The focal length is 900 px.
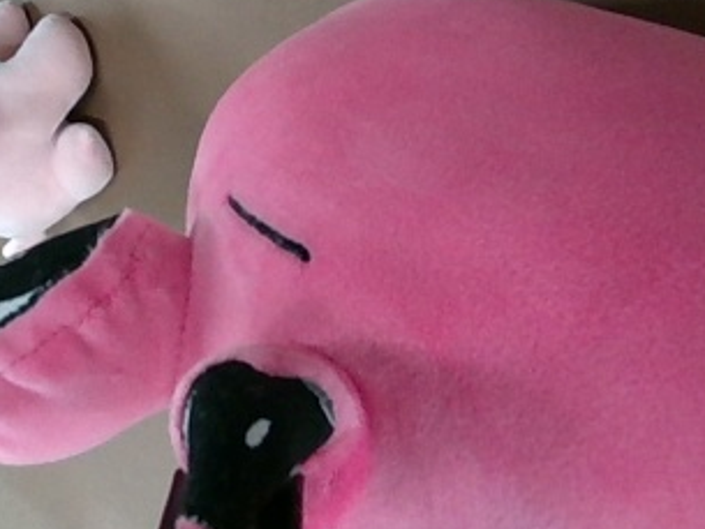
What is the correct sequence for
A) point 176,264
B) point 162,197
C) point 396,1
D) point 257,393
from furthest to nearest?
1. point 162,197
2. point 396,1
3. point 176,264
4. point 257,393

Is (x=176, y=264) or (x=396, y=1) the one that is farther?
(x=396, y=1)

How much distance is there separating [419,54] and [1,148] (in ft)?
0.947

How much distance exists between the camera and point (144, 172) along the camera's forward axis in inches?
17.68

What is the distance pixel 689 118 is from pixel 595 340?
5.1cm

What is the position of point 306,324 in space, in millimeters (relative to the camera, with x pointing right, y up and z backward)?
(-9, -11, -171)

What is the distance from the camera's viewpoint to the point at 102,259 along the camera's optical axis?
0.603ft

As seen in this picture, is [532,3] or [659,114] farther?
[532,3]

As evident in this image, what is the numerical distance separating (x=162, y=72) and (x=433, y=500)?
0.964 feet

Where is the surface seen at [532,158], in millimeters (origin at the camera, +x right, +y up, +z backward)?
(36, 22, -182)

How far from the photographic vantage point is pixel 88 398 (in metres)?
0.184

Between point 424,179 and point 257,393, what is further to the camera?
point 424,179

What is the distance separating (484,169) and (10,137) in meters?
0.308

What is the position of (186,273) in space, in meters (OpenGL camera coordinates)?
(-0.036, -0.002, -0.191)

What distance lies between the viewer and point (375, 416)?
0.546 feet

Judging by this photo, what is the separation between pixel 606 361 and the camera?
171 mm

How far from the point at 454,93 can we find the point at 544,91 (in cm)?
1.9

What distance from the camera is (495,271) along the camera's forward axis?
0.174m

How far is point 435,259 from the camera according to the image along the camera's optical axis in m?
0.174

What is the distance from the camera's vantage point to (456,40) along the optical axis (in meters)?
0.194

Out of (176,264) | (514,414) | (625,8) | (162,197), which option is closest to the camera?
(514,414)

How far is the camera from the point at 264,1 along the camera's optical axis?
35.1 centimetres

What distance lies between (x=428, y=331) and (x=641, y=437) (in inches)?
1.66
